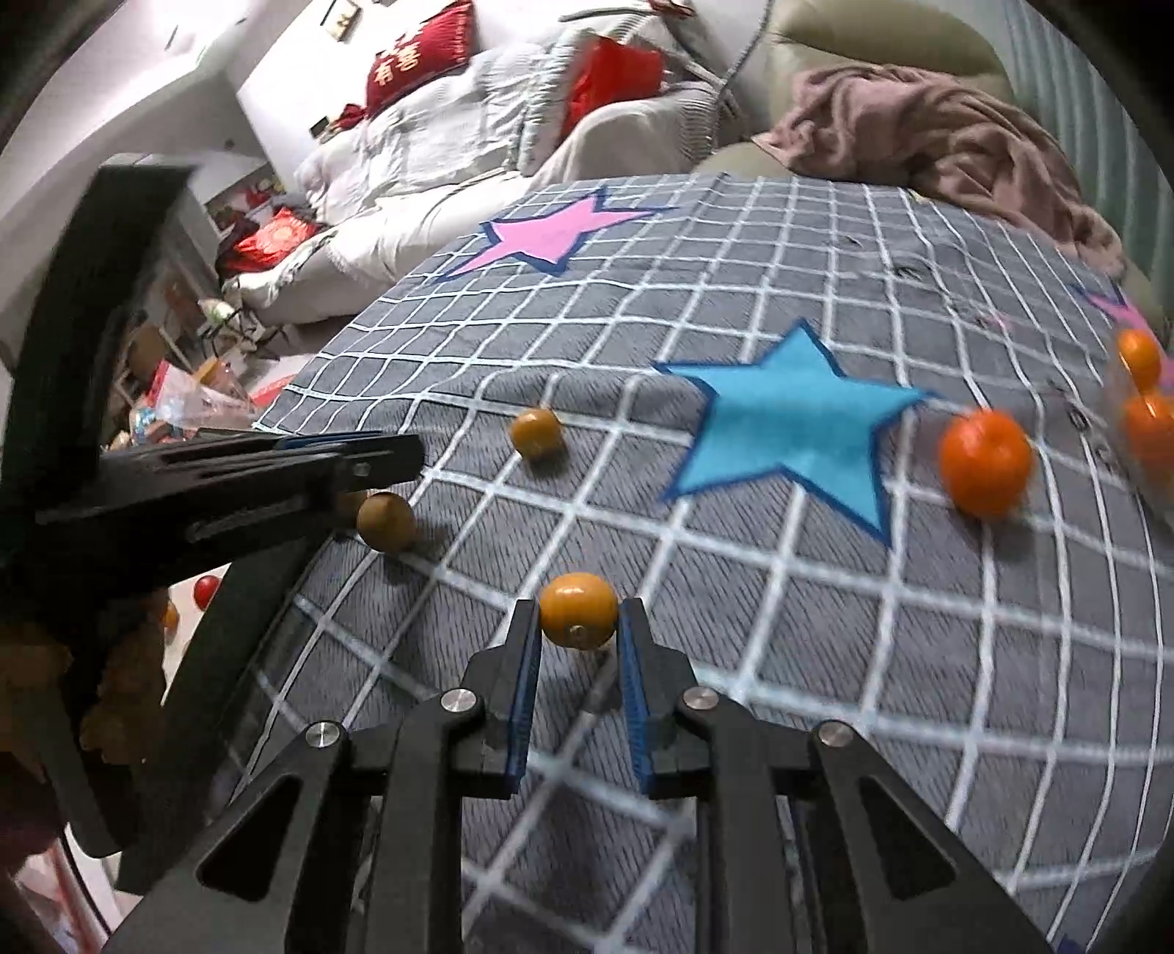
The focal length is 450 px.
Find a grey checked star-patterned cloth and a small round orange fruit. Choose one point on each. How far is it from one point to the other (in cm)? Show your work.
Grey checked star-patterned cloth: pixel (829, 617), depth ≈ 11.8 cm
Small round orange fruit: pixel (577, 604), depth ≈ 11.6 cm
Difference across the image ≈ 7.7 cm
Depth difference = 11.8 - 11.6 = 0.2 cm
Straight-line distance = √(difference across the image² + depth difference²) = √(7.7² + 0.2²) = 7.7 cm
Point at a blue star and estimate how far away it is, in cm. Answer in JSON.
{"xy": [789, 415], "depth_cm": 16.1}
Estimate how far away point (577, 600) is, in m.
0.116
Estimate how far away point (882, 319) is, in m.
0.186
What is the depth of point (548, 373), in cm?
21.3
